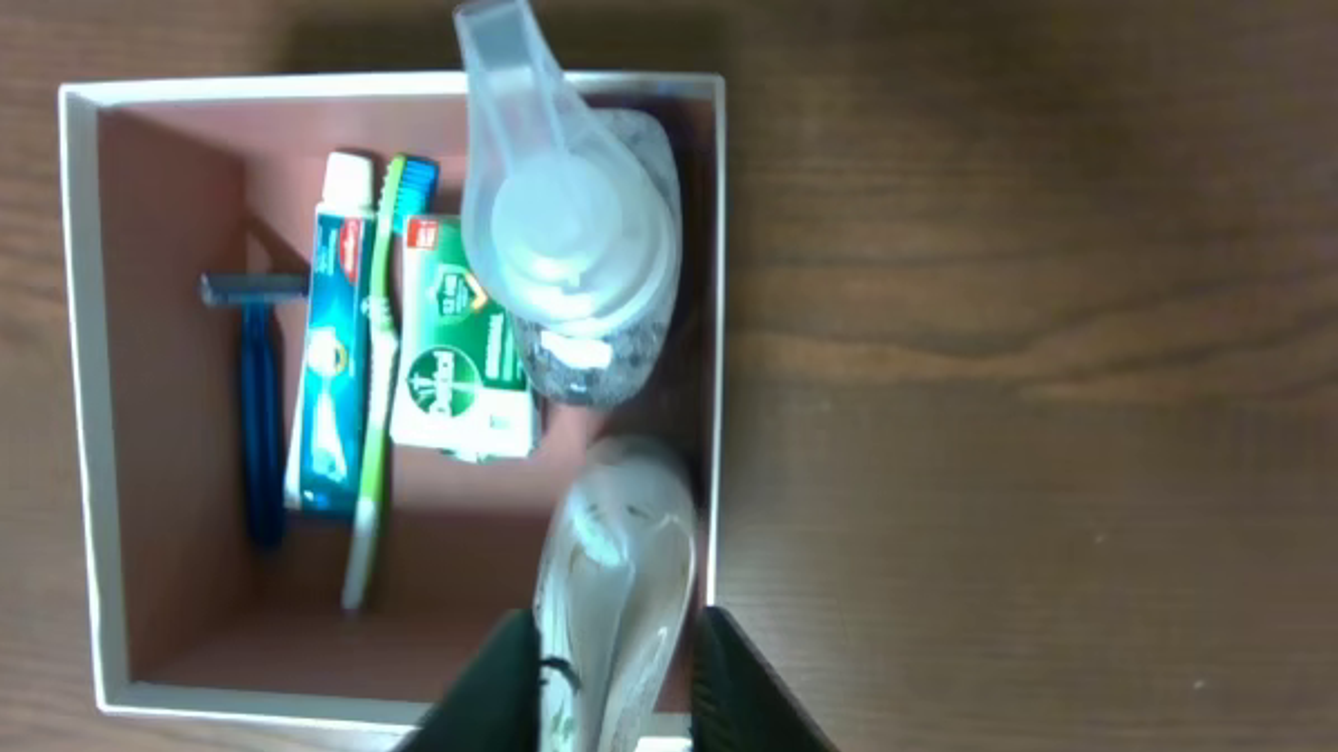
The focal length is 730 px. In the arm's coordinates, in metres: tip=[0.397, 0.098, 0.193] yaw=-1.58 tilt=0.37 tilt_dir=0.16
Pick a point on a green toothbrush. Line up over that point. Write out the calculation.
Green toothbrush: pixel (410, 180)
Spot straight below the gripper: (649, 451)
Offset right in the picture ≈ -0.094 m
Offset up in the picture ≈ 0.106 m
Picture right, in the arm's axes = (cos(yaw), sin(yaw)) = (cos(-1.58), sin(-1.58)) = (-0.009, -1.000)
Picture up, in the arm's axes = (-sin(yaw), cos(yaw)) = (1.000, -0.009)
Move = offset right × picture right + offset up × picture up = -0.094 × (-0.009, -1.000) + 0.106 × (1.000, -0.009) = (0.107, 0.093) m
Goal = tip + move = (0.397, 0.098) + (0.107, 0.093) = (0.504, 0.191) m
Distance to move = √(0.107² + 0.093²) = 0.142 m
Lined up before moving (within 0.02 m)? 0.142 ≥ 0.02, so no
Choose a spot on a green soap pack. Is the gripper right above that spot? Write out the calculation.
Green soap pack: pixel (466, 406)
Spot straight below the gripper: (649, 451)
Offset right in the picture ≈ -0.068 m
Offset up in the picture ≈ 0.020 m
Picture right, in the arm's axes = (cos(yaw), sin(yaw)) = (cos(-1.58), sin(-1.58)) = (-0.009, -1.000)
Picture up, in the arm's axes = (-sin(yaw), cos(yaw)) = (1.000, -0.009)
Move = offset right × picture right + offset up × picture up = -0.068 × (-0.009, -1.000) + 0.020 × (1.000, -0.009) = (0.021, 0.068) m
Goal = tip + move = (0.397, 0.098) + (0.021, 0.068) = (0.418, 0.166) m
Distance to move = √(0.021² + 0.068²) = 0.071 m
Lined up (within 0.02 m)? 0.071 ≥ 0.02, so no
